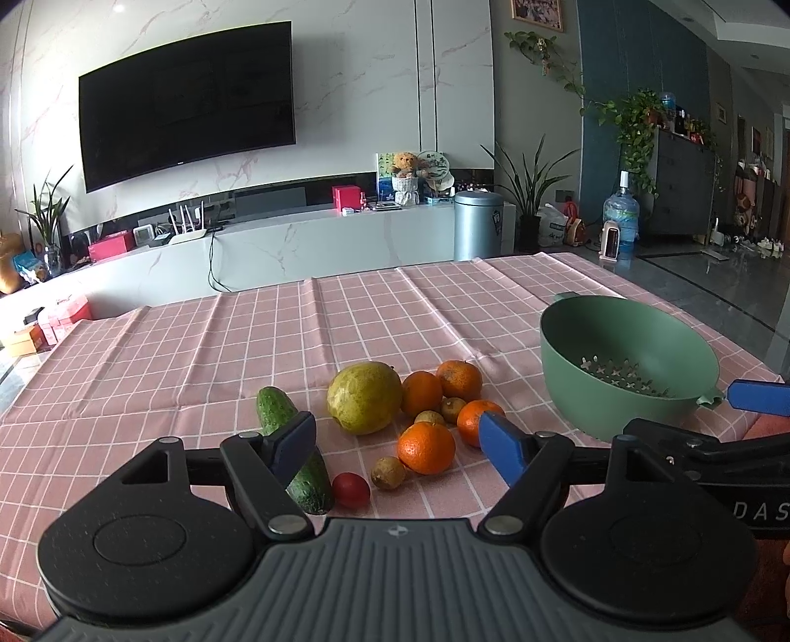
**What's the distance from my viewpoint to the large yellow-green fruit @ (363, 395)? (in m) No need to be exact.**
Close to 0.30 m.

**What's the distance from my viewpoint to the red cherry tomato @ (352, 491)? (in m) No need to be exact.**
Close to 0.25 m.

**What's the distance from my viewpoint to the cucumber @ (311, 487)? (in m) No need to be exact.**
Close to 0.23 m.

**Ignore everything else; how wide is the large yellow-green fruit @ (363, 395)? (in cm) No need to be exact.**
I'd say 7 cm.

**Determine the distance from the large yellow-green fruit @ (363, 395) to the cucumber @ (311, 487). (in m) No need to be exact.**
I get 0.09 m.

